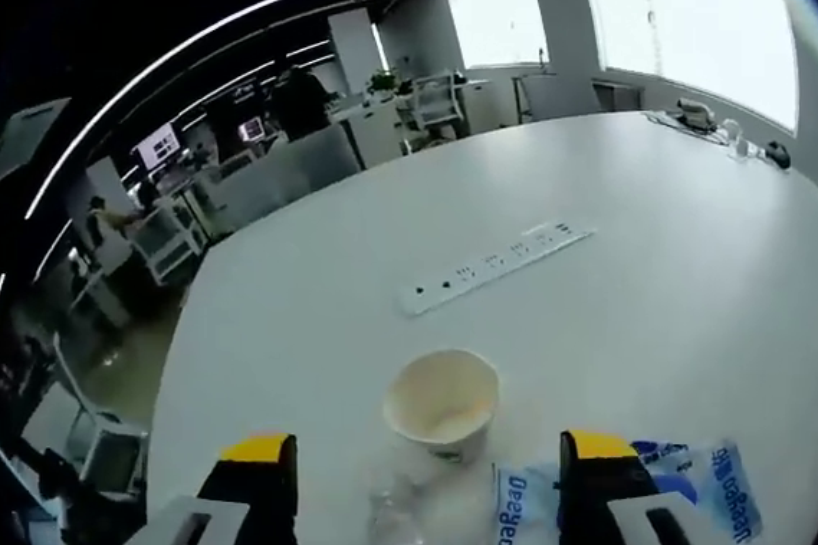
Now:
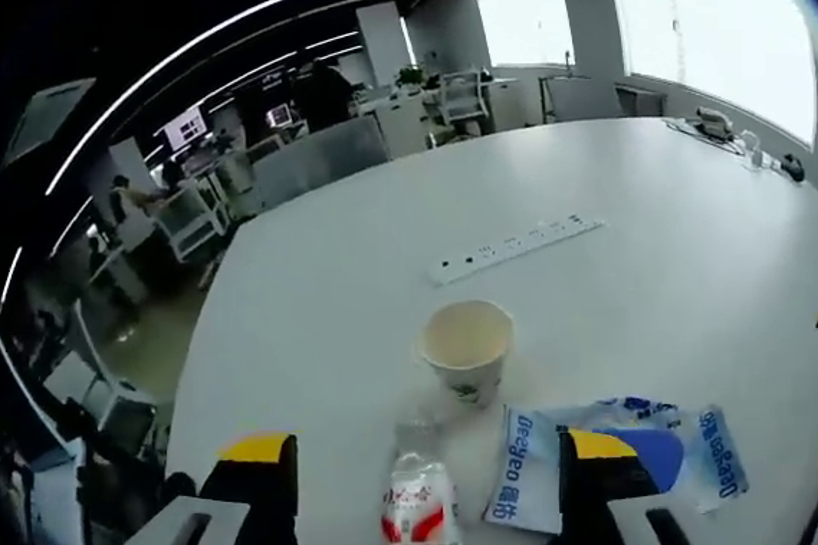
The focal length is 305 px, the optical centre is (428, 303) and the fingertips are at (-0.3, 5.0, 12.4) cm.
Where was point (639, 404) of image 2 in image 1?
[645, 448]
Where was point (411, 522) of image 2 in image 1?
out of view
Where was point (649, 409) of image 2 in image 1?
[656, 452]
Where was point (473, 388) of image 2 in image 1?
[455, 453]
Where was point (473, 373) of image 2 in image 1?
[454, 444]
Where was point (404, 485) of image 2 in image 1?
out of view
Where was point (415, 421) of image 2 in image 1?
[390, 492]
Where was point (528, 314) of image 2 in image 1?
[513, 349]
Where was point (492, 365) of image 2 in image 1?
[476, 432]
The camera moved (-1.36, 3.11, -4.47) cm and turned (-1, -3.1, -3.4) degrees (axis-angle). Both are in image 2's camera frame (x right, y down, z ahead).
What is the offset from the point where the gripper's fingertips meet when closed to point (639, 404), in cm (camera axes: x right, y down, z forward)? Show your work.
In image 1: (645, 448)
Lens distortion: too large to triangulate
Estimated depth ≈ 21.1 cm
Right of the camera ≈ 18.7 cm
Down from the camera ≈ 9.0 cm
From the fingertips = (right, down, depth) − fingertips = (18.7, 9.0, 21.1) − (-0.3, 5.0, 12.4) = (19.0, 4.0, 8.7) cm
Is that point where the fingertips would close? no
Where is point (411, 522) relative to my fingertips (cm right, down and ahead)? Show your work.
In image 1: out of view, so can't triangulate
Estimated depth ≈ 15.5 cm
Right of the camera ≈ -1.0 cm
Down from the camera ≈ 13.8 cm
From the fingertips = (right, down, depth) − fingertips = (-1.0, 13.8, 15.5) − (-0.3, 5.0, 12.4) = (-0.7, 8.8, 3.1) cm
Is that point where the fingertips would close? no
